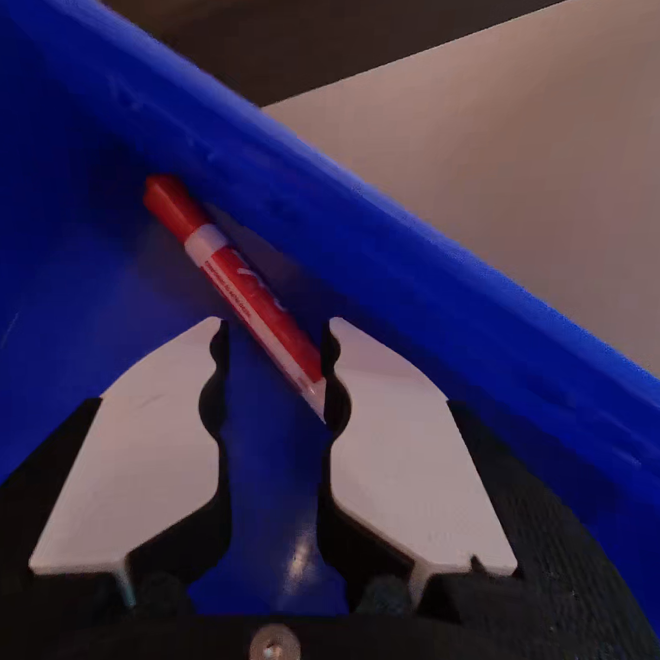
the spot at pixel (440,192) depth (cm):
19
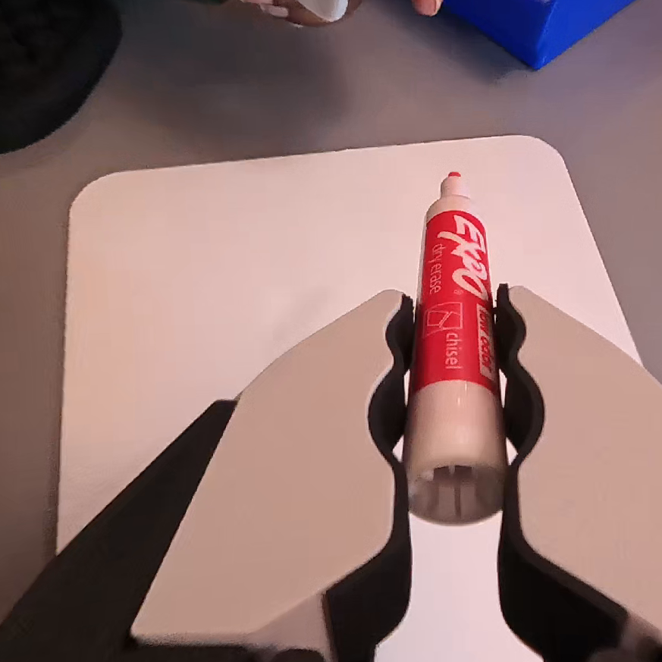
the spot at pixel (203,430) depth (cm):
9
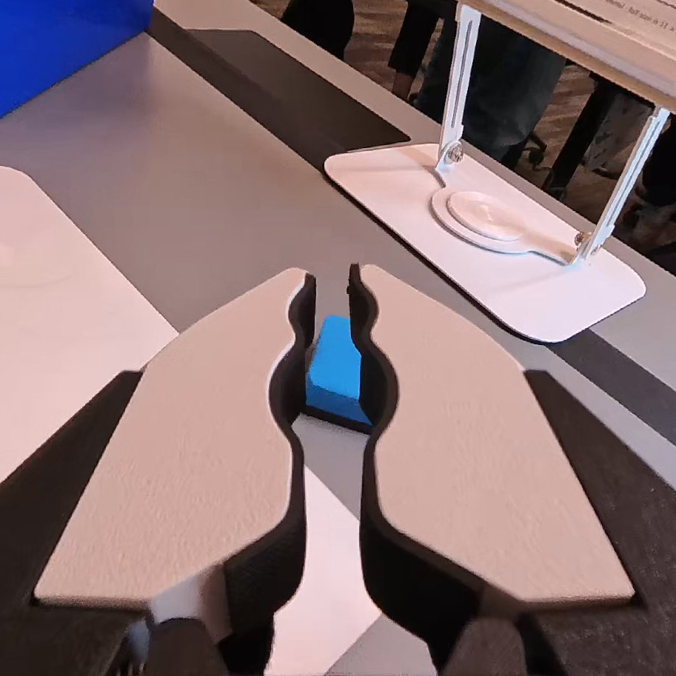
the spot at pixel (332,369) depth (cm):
27
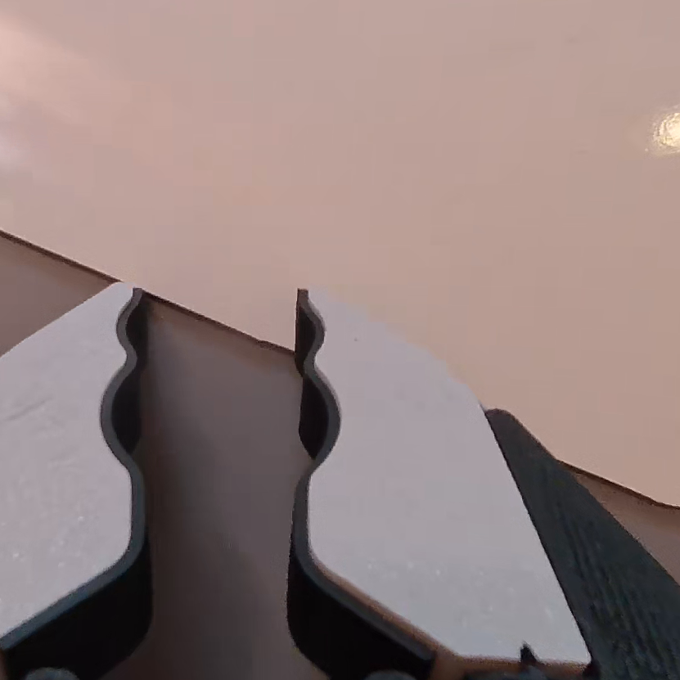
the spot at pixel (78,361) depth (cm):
10
